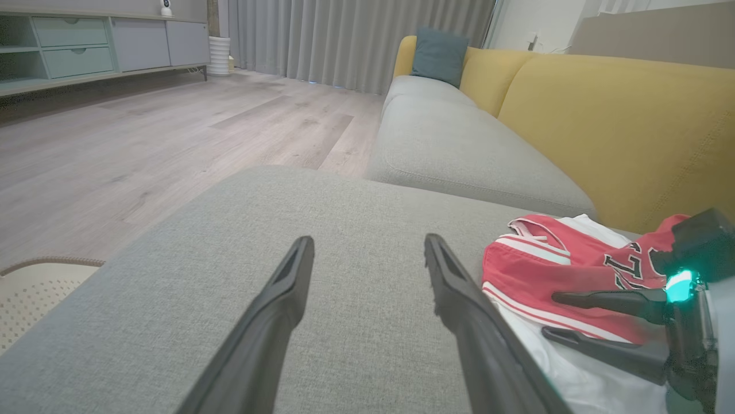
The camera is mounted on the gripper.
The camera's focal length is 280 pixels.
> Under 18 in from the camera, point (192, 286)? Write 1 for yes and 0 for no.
1
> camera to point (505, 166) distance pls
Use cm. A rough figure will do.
70 cm.
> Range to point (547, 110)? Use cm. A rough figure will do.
104 cm from the camera.
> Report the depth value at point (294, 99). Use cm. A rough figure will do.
Maybe 253 cm.
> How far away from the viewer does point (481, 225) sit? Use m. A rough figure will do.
0.39 m.
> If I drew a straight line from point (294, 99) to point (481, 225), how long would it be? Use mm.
My estimate is 2551 mm.
